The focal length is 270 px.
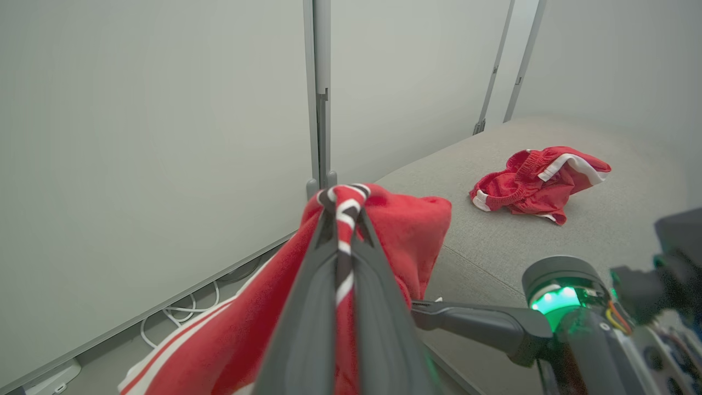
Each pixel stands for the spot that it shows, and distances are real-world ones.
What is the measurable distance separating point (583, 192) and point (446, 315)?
0.58 metres

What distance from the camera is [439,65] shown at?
1028mm

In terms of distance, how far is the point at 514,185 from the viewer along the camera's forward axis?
1.528 ft

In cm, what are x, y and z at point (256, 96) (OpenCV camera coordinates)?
(-21.2, -20.8, 60.1)

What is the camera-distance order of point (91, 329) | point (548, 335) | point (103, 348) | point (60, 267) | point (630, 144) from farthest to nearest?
point (630, 144), point (103, 348), point (91, 329), point (60, 267), point (548, 335)

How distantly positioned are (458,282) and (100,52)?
0.67m

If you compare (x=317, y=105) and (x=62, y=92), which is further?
(x=317, y=105)

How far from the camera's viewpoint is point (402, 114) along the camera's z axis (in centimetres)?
100.1

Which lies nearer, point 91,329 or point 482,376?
point 482,376

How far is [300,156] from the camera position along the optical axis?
75.4 cm

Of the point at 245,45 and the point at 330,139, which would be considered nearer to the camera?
the point at 245,45

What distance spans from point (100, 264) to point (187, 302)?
0.865ft

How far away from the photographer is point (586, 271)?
0.15m

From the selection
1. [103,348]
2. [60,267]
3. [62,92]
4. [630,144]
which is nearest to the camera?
[62,92]

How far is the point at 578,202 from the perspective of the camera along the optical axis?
19.78 inches

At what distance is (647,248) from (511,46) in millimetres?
1216

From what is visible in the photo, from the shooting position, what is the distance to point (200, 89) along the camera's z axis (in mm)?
517

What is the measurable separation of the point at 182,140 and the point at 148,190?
119mm

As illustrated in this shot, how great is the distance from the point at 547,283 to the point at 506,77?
5.004 feet

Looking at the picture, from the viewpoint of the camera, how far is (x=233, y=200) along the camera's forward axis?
0.66 metres

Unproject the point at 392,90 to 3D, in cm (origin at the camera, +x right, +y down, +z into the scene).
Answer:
(14.1, -33.3, 90.7)

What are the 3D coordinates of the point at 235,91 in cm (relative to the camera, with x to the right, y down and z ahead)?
(-24.6, -20.7, 56.3)

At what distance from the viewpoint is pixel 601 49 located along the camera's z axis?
1.01m
